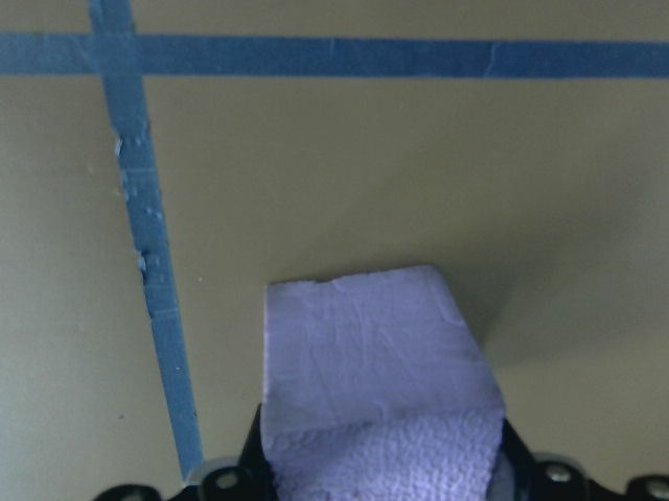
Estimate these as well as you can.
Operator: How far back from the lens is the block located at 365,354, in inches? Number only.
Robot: 5.2
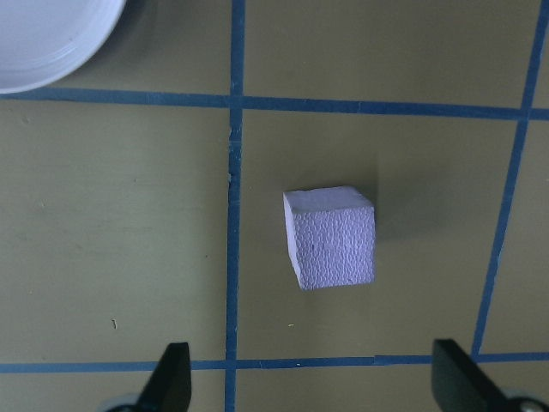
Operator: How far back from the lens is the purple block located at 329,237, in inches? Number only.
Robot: 10.9
